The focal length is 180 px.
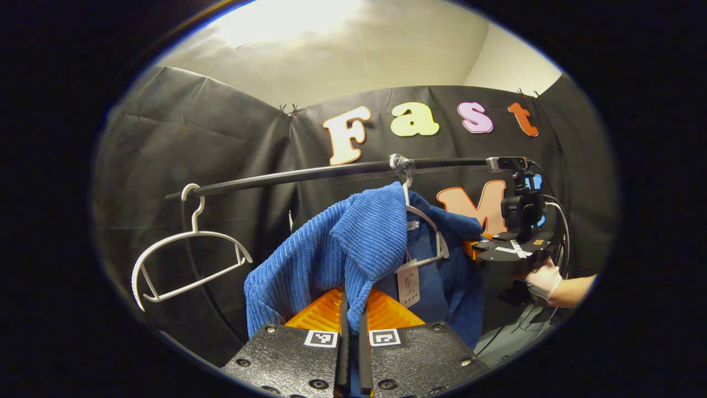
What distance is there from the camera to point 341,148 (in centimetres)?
82.0

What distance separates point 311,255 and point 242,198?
2.113 ft

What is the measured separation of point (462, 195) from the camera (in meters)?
0.580

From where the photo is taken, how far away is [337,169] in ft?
0.783

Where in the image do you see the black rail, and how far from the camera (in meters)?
(310,172), 0.235 meters

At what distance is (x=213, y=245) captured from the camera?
44.4cm

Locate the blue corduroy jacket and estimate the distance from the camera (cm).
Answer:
[331, 249], 12.6 cm

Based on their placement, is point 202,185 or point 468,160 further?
point 202,185

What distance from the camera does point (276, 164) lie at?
2.723 feet

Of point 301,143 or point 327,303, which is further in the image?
point 301,143

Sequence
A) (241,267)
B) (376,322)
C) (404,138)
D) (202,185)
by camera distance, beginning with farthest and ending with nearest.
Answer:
1. (404,138)
2. (241,267)
3. (202,185)
4. (376,322)

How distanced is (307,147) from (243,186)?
75.5 centimetres

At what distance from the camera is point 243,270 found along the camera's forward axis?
1.777 ft

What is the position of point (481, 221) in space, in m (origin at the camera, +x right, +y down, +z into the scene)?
(0.492, 0.090, 0.539)

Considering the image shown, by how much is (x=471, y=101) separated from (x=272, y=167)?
3.642 ft

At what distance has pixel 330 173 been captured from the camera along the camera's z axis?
0.239 metres

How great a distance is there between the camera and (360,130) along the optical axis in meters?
0.786

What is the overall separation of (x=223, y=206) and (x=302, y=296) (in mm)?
598

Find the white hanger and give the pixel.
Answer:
[427, 221]

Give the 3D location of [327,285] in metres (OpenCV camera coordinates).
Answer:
(-0.019, 0.072, 0.119)
